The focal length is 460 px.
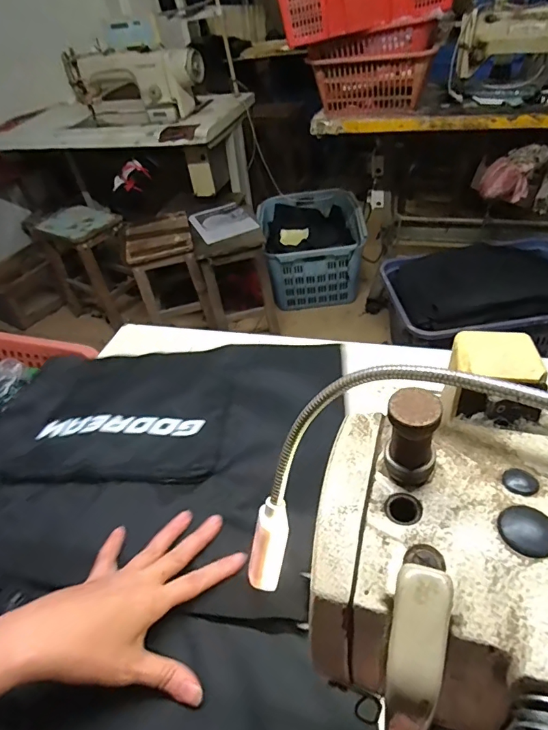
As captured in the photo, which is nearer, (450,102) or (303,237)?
(450,102)

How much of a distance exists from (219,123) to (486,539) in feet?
5.386

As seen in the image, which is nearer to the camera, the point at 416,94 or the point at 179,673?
the point at 179,673

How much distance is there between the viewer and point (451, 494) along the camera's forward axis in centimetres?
14.7

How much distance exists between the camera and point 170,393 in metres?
0.532

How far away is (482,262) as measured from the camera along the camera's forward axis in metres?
1.282

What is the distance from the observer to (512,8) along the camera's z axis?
1.152 m

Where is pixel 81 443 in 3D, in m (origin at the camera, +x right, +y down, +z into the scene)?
(-0.205, 0.083, 0.484)

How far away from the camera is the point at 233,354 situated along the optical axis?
0.558 metres

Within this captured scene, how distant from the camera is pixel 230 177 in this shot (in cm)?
172.8

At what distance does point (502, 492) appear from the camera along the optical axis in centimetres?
14.6

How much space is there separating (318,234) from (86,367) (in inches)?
63.95

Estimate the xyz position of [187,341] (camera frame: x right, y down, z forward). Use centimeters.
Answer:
(-11.4, -3.0, 60.1)

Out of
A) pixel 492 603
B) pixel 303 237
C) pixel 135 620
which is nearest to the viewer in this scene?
pixel 492 603

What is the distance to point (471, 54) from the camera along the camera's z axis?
121.5cm

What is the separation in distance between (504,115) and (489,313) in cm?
52.8

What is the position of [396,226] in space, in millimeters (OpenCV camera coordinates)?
(492, -558, 1840)

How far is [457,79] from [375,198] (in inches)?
18.29

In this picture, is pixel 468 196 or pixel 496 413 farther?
pixel 468 196

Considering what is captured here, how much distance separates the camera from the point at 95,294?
1.943 m

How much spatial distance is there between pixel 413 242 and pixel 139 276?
1104mm

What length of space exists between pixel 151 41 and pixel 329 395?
1729 millimetres

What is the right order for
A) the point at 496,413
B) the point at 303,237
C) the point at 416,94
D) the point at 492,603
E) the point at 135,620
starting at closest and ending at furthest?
the point at 492,603, the point at 496,413, the point at 135,620, the point at 416,94, the point at 303,237
